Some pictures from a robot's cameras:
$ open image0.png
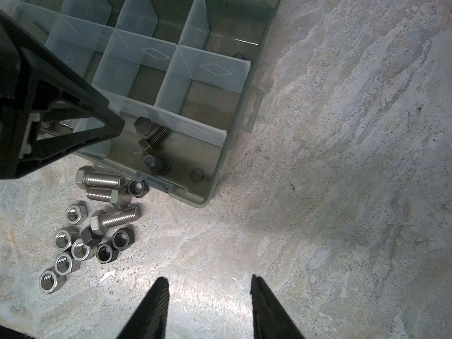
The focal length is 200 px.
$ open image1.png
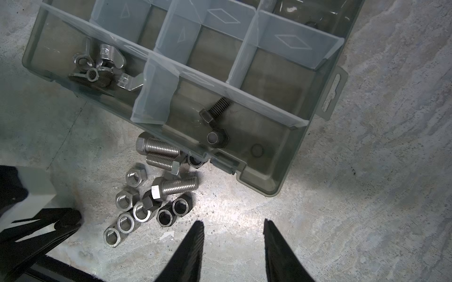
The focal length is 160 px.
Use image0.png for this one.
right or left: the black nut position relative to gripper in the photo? left
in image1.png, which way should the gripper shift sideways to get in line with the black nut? left
